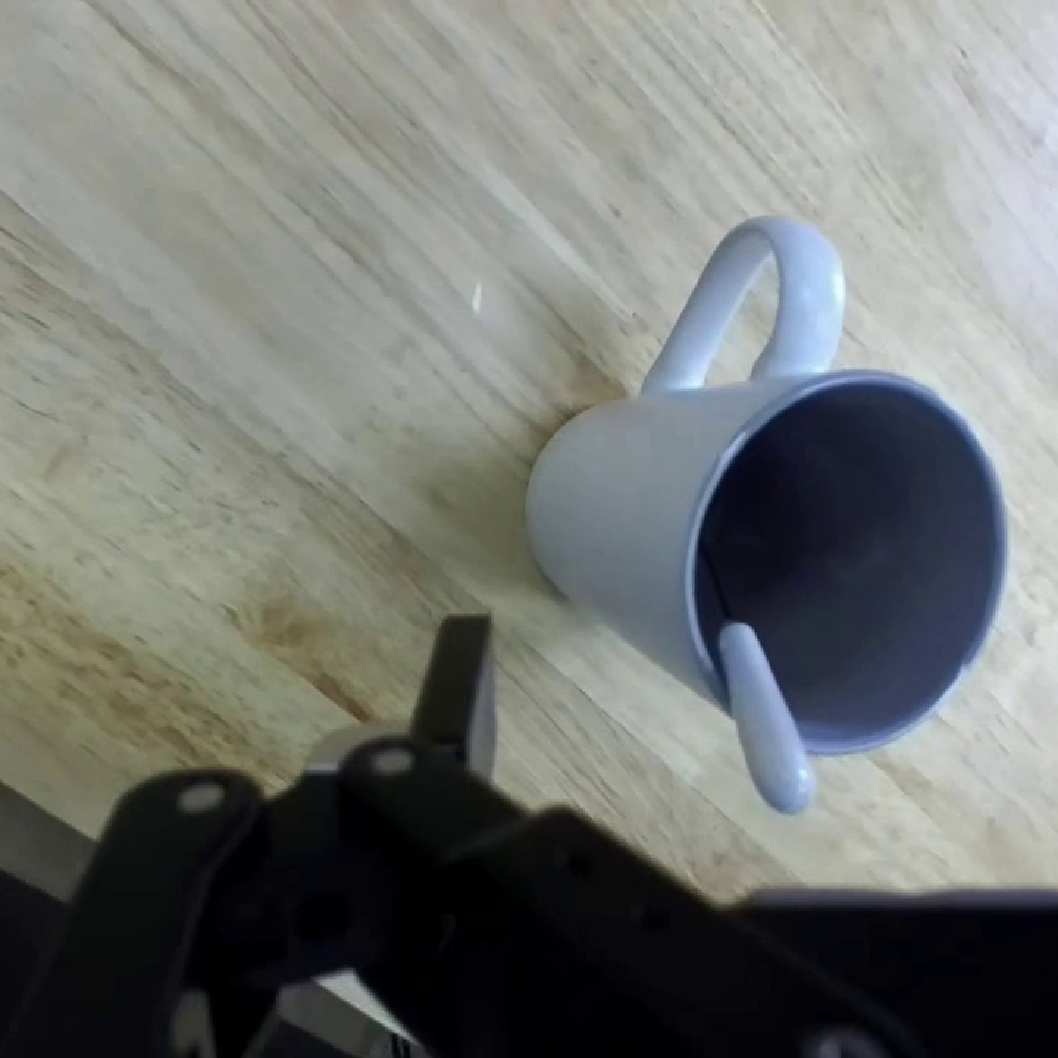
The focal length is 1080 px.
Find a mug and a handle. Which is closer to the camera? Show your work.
Mug: pixel (767, 519), depth ≈ 32.9 cm
Handle: pixel (807, 328), depth ≈ 24.3 cm
Comparison: 24.3 < 32.9
Closer: handle
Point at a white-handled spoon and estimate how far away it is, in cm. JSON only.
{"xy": [761, 714], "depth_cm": 20.6}
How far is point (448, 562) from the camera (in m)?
0.33
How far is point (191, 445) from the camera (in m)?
0.30
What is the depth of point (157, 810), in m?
0.10
